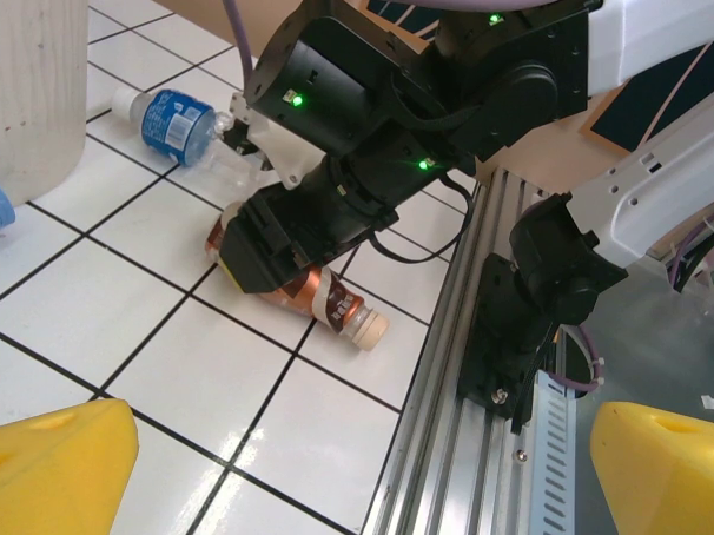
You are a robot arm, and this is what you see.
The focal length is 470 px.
If this photo were printed on thin paper and held up to a light, would the brown bottle at pixel (316, 294) look to the right or left of the barcode at pixel (179, 125) when seen from the back?
Options: left | right
left

If a spotlight sweeping sideways lit the brown bottle at pixel (316, 294) first and then the barcode at pixel (179, 125), which way was it moving, right or left?
Options: left | right
left

Turn the image a quarter turn counterclockwise. Which of the barcode at pixel (179, 125) or the brown bottle at pixel (316, 294) would then be further right?
Options: the brown bottle | the barcode
the brown bottle

